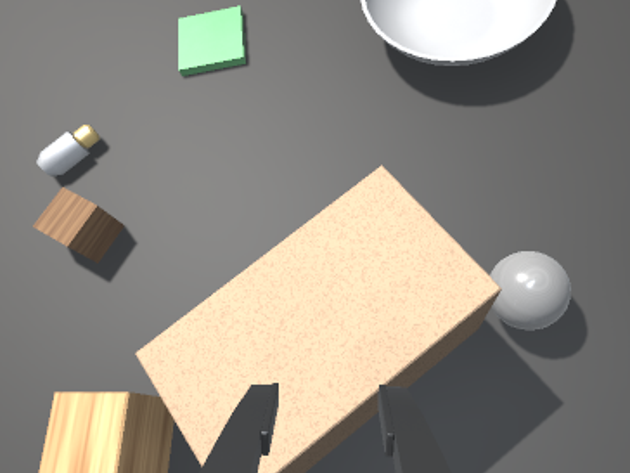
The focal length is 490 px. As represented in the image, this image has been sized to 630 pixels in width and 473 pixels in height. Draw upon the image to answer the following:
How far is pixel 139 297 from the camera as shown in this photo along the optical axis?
0.325m

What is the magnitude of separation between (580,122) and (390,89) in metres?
0.129

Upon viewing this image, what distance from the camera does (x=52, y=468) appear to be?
0.779 ft

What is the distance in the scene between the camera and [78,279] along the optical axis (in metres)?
0.339

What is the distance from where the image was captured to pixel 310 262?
0.220 meters

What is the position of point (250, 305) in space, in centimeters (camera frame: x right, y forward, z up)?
(-2.9, 21.8, -3.1)

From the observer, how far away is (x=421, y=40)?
35.7cm

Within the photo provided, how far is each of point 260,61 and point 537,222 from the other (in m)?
0.235

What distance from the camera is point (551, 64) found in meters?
0.333

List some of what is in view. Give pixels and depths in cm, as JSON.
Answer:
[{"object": "box", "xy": [322, 328], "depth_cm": 20.7}, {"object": "ball", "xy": [530, 290], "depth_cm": 23.7}, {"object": "plug", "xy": [66, 151], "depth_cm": 36.2}]

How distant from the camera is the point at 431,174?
319 mm

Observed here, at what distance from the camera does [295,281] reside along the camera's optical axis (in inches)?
8.59

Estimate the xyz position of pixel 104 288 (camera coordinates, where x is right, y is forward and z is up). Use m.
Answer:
(-0.139, 0.333, -0.035)
